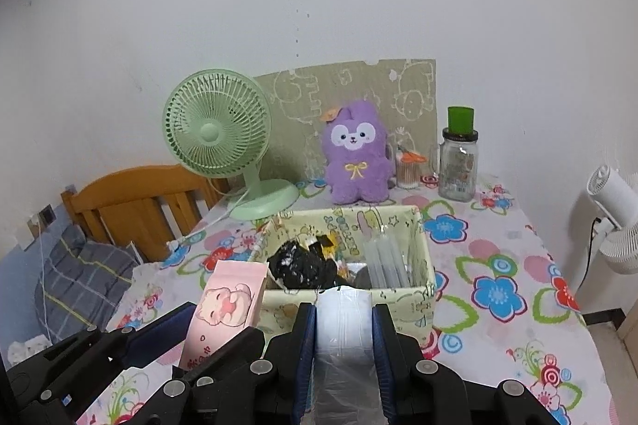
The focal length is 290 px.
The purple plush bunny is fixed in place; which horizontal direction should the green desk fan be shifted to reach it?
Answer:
right
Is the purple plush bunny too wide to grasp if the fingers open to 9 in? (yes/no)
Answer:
No
